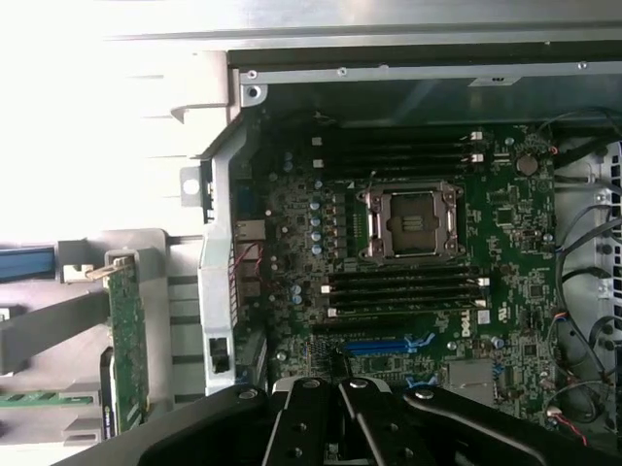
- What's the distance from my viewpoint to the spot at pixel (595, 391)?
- approximately 356mm
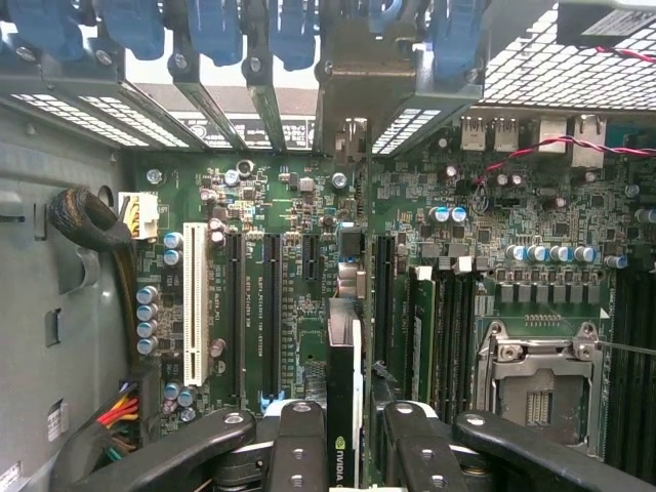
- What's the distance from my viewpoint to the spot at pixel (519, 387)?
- approximately 233mm
